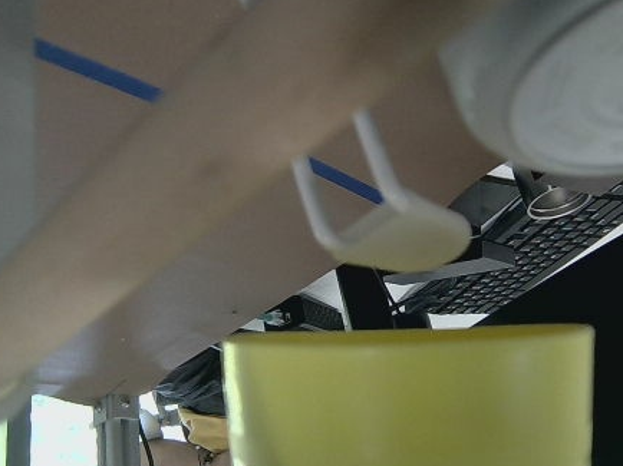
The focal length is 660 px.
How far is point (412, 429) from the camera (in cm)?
10.1
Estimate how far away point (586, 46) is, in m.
0.081
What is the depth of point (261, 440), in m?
0.112
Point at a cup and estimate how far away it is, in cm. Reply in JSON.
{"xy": [412, 462], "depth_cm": 10.2}
